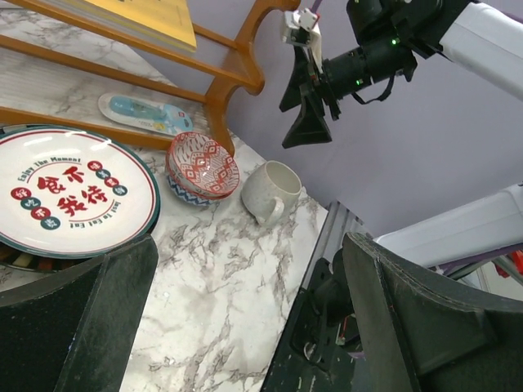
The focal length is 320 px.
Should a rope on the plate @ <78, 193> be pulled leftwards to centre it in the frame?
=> no
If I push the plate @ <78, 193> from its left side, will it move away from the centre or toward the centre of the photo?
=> toward the centre
